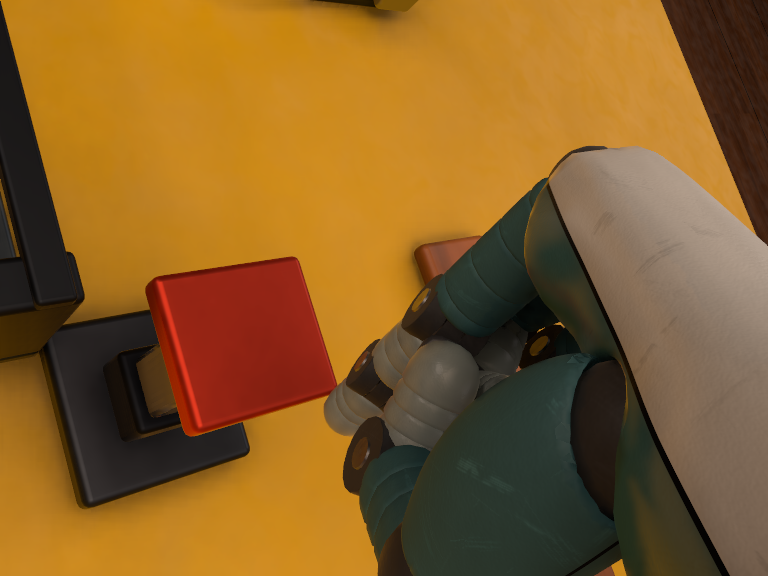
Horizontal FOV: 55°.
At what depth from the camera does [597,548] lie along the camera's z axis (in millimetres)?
98

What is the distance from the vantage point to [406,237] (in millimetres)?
475

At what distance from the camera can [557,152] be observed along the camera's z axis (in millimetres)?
601

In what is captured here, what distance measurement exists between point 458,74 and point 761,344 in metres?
0.50

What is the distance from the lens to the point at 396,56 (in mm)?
523

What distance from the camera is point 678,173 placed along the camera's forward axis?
124mm

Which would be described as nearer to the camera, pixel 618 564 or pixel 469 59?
pixel 618 564

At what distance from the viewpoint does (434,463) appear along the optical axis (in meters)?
0.11

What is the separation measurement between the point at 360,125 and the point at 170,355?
0.919 feet

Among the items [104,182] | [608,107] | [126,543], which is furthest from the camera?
[608,107]

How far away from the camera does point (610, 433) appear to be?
9.3cm

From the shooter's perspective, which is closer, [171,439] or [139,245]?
[171,439]

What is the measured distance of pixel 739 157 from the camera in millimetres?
2568

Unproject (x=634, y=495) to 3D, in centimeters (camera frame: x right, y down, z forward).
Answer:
(2.8, 2.3, 8.3)

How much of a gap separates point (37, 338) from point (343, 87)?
0.27m

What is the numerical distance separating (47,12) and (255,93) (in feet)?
0.38

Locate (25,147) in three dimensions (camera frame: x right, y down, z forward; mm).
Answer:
(-126, -49, 259)

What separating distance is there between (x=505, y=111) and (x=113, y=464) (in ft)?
1.31

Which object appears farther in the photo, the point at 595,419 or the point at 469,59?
the point at 469,59

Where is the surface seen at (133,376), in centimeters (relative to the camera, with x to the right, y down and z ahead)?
(-10.4, 3.7, 30.4)

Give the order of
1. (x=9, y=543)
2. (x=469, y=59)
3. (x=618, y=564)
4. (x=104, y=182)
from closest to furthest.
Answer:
(x=9, y=543) < (x=104, y=182) < (x=618, y=564) < (x=469, y=59)

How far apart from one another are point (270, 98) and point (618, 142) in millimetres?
353

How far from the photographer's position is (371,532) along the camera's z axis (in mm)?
140
